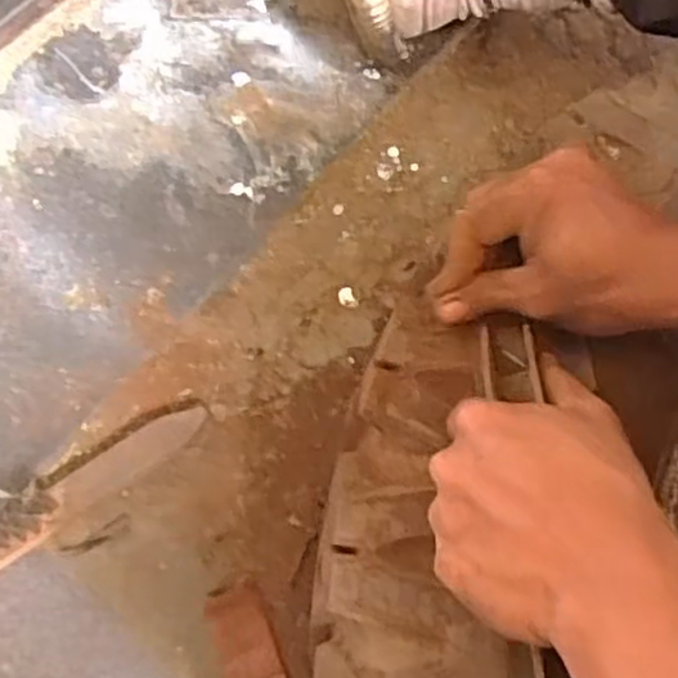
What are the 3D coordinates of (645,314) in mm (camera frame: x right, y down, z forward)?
(147, -12, 397)

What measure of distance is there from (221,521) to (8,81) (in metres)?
0.428

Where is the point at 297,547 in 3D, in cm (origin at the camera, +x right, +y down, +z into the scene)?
(-2.8, 14.9, 63.4)

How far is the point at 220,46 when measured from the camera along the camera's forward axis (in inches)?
29.62

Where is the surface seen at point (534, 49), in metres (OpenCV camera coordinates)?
(0.174, -0.257, 0.731)

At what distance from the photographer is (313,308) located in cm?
68.7

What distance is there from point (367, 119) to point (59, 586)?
43.2 cm

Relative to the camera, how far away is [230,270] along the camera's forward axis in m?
0.700

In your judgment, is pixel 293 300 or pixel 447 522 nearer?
pixel 447 522

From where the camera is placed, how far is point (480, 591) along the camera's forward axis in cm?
35.0

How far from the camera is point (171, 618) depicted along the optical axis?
0.631 meters

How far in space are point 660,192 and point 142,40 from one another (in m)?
0.492

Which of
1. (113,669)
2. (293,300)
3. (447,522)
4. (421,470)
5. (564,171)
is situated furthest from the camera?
(293,300)

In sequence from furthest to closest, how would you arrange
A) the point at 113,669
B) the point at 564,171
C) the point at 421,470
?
the point at 113,669 → the point at 421,470 → the point at 564,171

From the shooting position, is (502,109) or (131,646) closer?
(131,646)

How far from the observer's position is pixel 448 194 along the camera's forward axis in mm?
700

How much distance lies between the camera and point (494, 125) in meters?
0.715

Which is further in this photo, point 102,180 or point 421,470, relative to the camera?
point 102,180

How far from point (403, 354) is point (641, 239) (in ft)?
0.479

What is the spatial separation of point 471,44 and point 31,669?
59.4 centimetres

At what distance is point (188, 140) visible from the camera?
72.9cm

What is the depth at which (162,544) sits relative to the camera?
64.4 cm

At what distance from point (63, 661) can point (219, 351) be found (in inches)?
9.40
